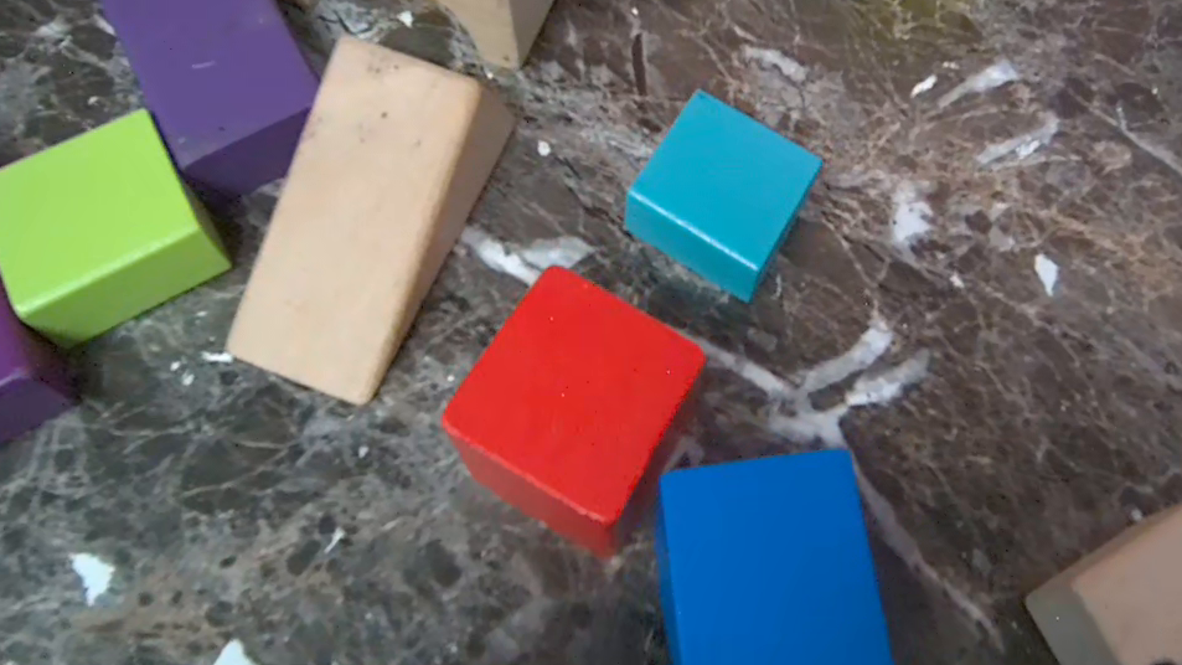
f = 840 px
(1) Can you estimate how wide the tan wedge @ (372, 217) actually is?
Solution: 3.2 cm
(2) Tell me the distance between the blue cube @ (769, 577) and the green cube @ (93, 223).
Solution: 13.0 cm
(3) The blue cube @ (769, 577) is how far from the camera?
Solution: 11.7 cm
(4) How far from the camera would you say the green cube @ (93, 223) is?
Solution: 14.7 cm
